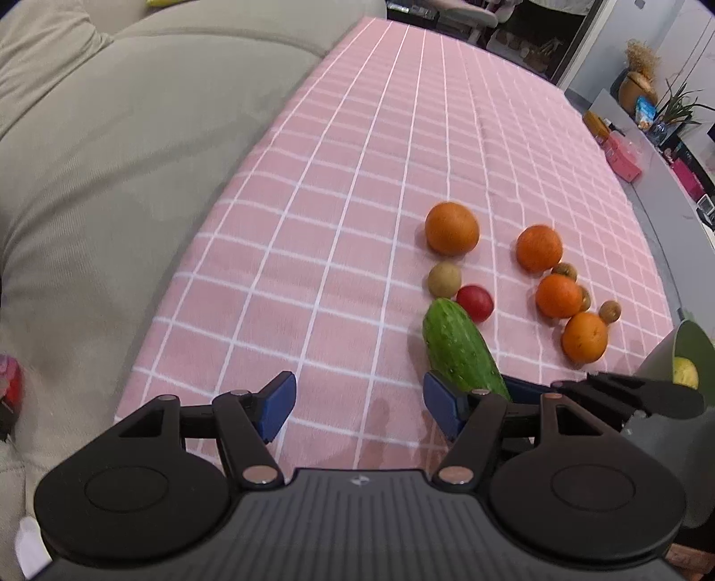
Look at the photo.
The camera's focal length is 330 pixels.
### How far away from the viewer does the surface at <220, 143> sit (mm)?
It's roughly 310mm from the lens.

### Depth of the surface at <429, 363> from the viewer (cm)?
The surface at <429, 363> sits about 22.8cm away.

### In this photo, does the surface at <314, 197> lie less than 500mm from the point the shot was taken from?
Yes

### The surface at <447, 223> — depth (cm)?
It's 25.3cm away.

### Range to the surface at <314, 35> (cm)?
53.3cm or so.

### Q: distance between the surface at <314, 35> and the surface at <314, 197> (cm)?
Around 52.6cm.

